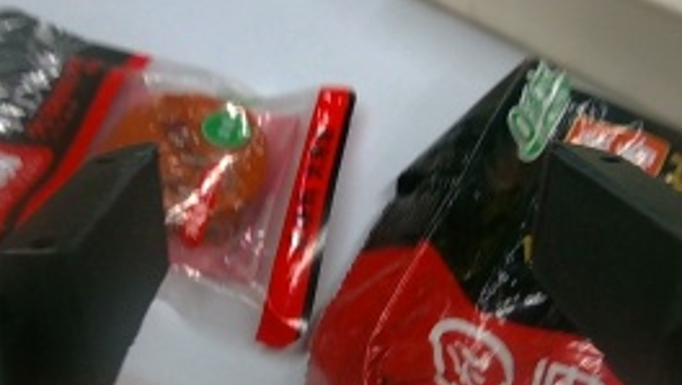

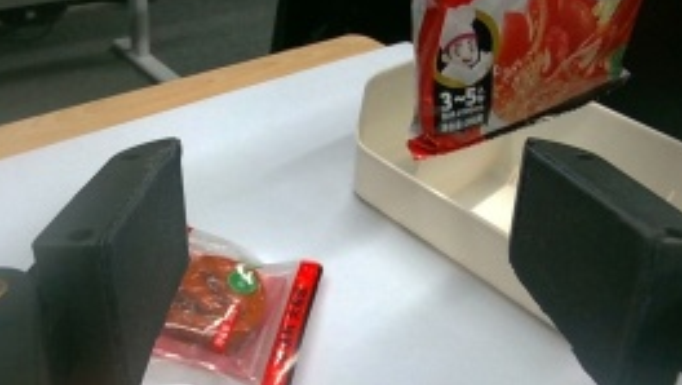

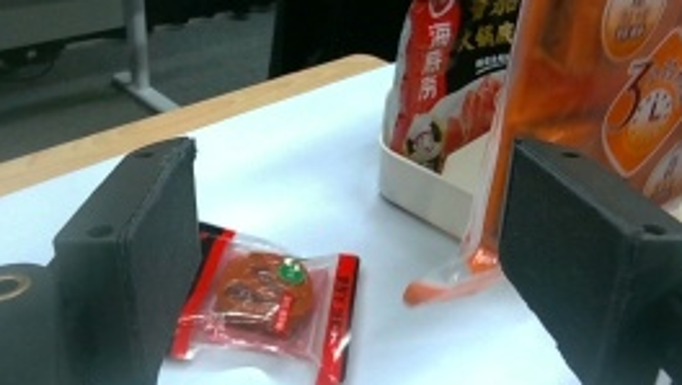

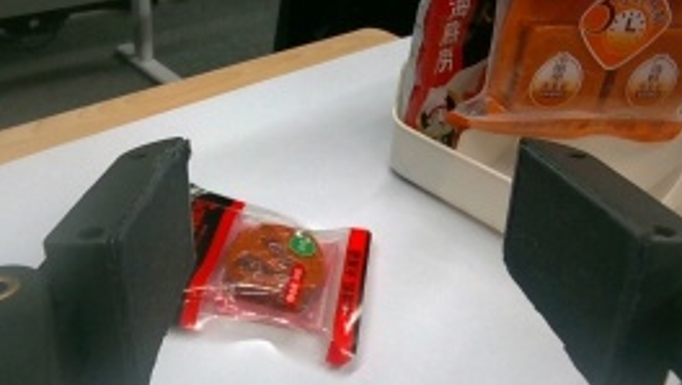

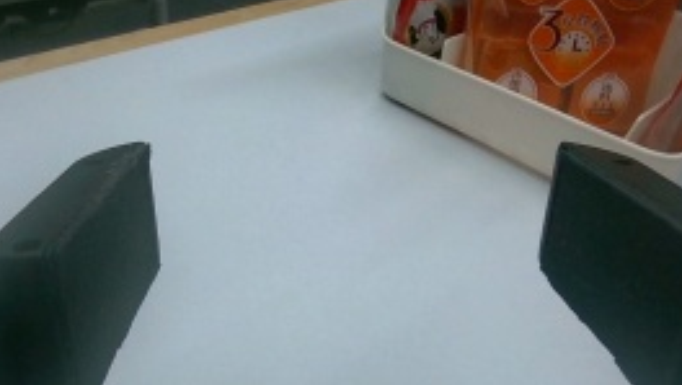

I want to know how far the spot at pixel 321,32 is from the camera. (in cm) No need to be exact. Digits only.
55
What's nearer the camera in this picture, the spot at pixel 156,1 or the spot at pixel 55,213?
spot at pixel 55,213
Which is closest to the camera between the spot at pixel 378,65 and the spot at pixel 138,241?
spot at pixel 138,241
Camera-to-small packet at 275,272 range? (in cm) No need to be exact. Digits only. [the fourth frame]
32
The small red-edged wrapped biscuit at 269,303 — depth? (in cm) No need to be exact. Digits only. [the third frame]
33
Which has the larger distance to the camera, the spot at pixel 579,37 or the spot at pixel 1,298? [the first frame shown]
spot at pixel 579,37
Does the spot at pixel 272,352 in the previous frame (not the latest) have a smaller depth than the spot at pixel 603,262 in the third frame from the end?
no
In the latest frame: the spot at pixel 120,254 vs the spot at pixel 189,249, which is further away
spot at pixel 189,249
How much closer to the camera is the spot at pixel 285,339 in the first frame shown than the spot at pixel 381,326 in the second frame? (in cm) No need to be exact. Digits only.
17
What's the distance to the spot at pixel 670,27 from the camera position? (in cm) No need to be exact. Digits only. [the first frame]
20
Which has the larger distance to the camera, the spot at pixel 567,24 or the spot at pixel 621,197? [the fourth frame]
spot at pixel 567,24
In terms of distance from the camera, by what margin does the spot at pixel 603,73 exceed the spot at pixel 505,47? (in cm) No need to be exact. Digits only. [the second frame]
5
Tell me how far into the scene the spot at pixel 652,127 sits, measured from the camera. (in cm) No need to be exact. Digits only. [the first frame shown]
20
